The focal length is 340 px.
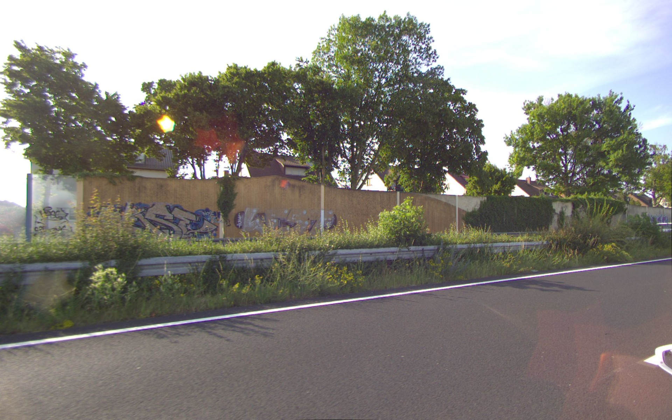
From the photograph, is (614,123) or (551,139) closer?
(614,123)

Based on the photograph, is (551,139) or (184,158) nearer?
(184,158)

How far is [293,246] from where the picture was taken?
7.06 m

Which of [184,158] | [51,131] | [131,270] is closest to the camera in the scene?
[131,270]

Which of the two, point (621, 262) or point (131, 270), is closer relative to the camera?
point (131, 270)

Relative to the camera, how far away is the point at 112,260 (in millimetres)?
5552

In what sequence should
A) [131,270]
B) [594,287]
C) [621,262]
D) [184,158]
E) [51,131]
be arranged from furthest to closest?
[184,158] → [51,131] → [621,262] → [594,287] → [131,270]

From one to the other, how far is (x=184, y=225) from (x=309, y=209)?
6.98 m

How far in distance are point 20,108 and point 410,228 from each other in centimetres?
1742

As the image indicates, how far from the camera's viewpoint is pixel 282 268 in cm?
687

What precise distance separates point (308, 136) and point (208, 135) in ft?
27.7

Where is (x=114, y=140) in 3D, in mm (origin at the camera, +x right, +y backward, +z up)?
(-12549, -19280, 3882)

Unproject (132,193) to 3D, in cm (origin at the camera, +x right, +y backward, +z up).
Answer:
(-968, -1614, 88)

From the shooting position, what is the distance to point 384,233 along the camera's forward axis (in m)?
8.46

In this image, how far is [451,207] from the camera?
27170 millimetres

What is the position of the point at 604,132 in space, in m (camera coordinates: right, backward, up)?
(33.44, -43.29, 9.65)

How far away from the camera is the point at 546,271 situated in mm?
8789

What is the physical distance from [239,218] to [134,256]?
13.2 meters

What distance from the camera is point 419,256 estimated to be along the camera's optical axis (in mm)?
8885

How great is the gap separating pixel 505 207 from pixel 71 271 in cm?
3170

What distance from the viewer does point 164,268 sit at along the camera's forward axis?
590 centimetres

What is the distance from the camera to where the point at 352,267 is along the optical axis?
7.67m

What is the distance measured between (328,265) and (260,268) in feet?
4.81
